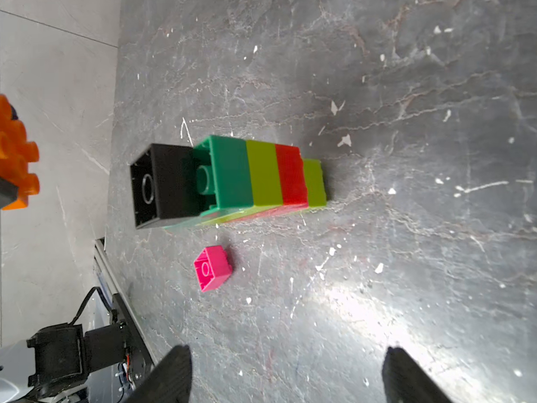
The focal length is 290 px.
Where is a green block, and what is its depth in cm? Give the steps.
Pixel: (313, 165)
Opposite edges: (311, 159), (318, 207)
Apparent span = sqrt((318 - 311)^2 + (207 - 159)^2) = 49 px
Real span ≈ 3.1 cm
Distance = focal length * real span / apparent span = 290 * 3.1 / 49 = 18.3 cm
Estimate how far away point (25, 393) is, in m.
0.398
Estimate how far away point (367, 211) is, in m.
0.187
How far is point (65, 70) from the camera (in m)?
0.607
